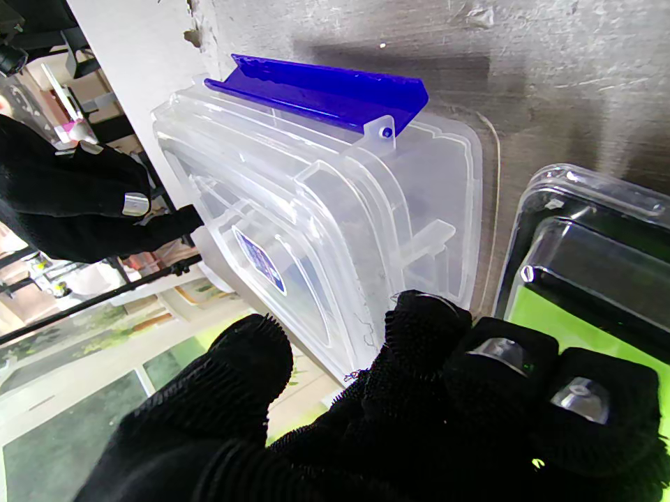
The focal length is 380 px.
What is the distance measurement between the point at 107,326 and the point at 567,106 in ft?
3.060

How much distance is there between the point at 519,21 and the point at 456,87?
3.4cm

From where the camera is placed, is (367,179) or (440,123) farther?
(440,123)

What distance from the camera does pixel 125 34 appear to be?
1.605 ft

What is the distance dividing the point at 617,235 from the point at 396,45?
4.83 inches

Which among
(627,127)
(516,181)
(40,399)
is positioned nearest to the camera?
(627,127)

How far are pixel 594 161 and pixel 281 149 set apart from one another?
109 mm

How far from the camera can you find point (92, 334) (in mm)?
826

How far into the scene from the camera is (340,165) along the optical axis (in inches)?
5.08

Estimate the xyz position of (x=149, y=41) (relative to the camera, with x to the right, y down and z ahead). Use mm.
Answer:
(-201, -228, 433)

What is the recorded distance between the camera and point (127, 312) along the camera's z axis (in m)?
0.875

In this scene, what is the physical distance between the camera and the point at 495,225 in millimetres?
172

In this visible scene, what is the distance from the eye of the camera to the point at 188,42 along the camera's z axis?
0.354 meters

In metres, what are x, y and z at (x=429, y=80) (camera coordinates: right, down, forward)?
(0.041, -0.073, 0.164)

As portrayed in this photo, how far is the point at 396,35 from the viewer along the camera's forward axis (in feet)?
0.548

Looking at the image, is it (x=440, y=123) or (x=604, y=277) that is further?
(x=440, y=123)

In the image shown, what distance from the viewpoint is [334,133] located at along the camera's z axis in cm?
14.1

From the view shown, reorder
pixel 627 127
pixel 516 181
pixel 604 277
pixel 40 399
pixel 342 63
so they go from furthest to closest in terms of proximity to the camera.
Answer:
pixel 40 399 → pixel 342 63 → pixel 516 181 → pixel 627 127 → pixel 604 277

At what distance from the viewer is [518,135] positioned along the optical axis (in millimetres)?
142

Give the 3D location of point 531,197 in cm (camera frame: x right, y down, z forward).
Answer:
(5.7, -1.5, 10.8)

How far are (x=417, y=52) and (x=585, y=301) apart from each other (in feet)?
0.400
